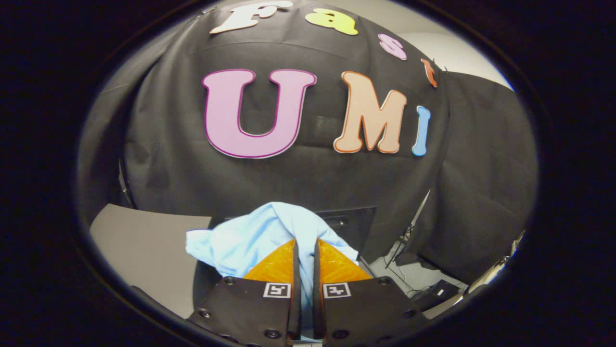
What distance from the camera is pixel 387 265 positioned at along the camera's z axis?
108.3 cm

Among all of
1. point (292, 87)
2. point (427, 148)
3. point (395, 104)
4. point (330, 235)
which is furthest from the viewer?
point (427, 148)

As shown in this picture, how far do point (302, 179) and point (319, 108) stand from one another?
0.262 m

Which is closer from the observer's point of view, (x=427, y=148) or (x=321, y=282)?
(x=321, y=282)

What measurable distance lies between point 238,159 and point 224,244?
356mm

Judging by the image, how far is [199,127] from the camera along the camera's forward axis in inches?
13.89

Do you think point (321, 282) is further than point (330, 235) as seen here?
No

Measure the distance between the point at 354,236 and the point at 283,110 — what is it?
0.446m

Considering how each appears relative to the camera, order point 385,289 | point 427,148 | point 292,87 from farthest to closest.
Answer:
point 427,148
point 292,87
point 385,289

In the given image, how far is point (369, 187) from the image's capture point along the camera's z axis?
61.1 centimetres

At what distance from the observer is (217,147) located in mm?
397

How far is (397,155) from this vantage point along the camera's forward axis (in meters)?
0.588

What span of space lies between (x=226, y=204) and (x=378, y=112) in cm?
63.6

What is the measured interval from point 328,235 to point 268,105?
408 mm

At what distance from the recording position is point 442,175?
2.476 feet

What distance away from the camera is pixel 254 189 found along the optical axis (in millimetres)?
484

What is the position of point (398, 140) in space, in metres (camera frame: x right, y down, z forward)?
(0.353, -0.183, 0.554)

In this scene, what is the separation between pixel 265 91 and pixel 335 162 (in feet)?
1.113

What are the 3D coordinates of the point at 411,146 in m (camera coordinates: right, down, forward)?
(0.451, -0.171, 0.597)

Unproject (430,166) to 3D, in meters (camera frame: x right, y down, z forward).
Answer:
(0.673, -0.086, 0.705)

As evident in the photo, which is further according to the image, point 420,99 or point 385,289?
point 420,99

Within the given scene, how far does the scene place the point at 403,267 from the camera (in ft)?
3.630

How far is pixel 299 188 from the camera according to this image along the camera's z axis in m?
0.526
